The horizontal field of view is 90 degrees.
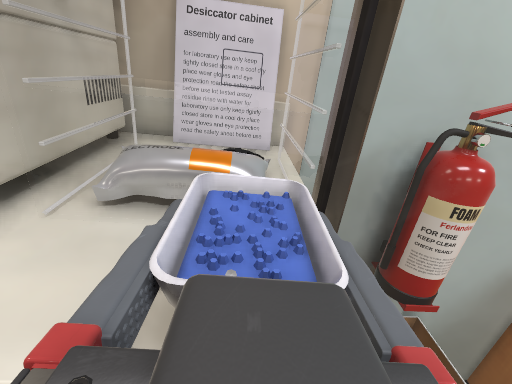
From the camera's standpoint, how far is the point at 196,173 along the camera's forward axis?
0.932 ft

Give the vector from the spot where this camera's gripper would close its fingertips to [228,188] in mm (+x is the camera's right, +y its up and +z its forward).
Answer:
(-16, 19, 21)

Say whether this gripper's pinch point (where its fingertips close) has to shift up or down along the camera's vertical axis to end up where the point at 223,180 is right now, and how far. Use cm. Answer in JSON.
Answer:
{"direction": "up", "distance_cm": 2.5}

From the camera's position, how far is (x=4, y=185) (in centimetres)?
30.5

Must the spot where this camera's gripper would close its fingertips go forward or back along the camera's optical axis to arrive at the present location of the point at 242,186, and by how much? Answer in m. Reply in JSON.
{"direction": "forward", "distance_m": 0.021}

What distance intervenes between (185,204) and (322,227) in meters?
0.08

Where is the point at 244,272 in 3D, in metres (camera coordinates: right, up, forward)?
(-0.005, -0.035, 0.110)

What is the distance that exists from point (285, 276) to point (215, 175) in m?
0.10

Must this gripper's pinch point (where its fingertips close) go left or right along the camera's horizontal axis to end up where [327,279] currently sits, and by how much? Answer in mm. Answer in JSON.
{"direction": "right", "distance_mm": 36}

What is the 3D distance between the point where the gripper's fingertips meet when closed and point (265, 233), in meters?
0.03

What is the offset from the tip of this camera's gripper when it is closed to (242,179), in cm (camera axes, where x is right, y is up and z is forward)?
(-0.6, 2.6, 2.0)

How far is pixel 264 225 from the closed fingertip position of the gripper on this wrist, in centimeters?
2.4

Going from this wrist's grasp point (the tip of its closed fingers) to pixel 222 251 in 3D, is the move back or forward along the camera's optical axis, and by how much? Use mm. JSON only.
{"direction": "back", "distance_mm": 47}

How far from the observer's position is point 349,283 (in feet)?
0.33

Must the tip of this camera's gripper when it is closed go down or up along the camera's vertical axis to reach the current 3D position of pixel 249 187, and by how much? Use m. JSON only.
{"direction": "up", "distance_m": 0.020}

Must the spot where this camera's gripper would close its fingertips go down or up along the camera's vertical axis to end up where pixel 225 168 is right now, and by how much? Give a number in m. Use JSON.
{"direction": "up", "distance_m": 0.043}

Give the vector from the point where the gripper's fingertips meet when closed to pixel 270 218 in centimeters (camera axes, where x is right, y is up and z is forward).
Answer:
(1.3, 0.0, -1.4)

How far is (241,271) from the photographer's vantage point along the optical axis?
0.11m

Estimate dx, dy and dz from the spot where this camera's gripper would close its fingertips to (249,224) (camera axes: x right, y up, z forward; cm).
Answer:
(0.1, -0.2, -2.3)

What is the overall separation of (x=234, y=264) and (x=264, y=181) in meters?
0.09
